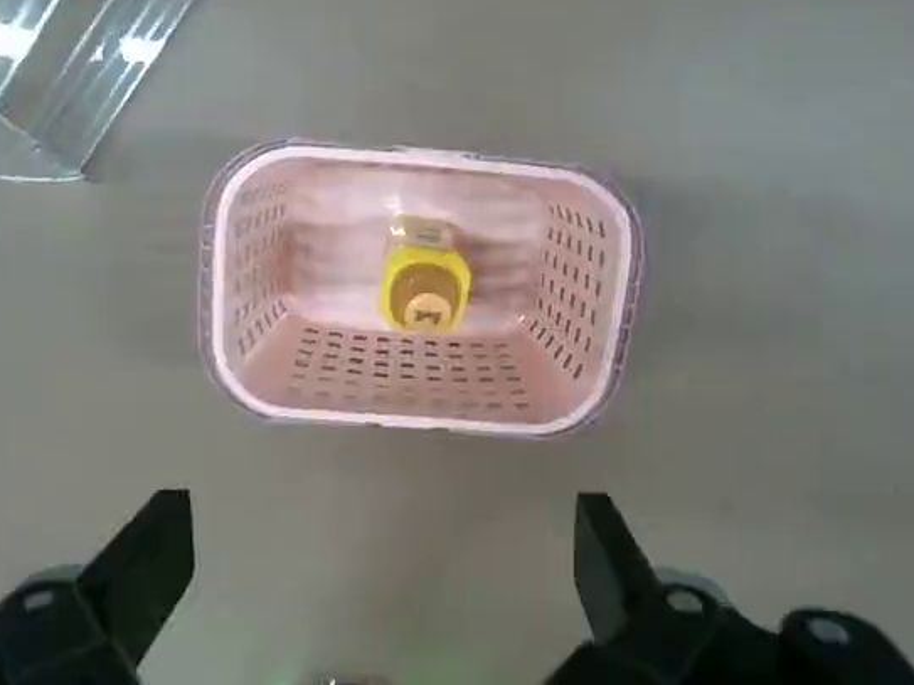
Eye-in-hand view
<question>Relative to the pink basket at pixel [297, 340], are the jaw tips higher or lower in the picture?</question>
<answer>The jaw tips are lower in the picture.</answer>
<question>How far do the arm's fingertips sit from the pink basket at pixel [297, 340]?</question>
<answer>The gap is 43.2 cm.</answer>
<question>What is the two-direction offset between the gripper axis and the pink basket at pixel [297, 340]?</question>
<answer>It's 10.9 cm left and 4.7 cm down in the gripper's frame.</answer>
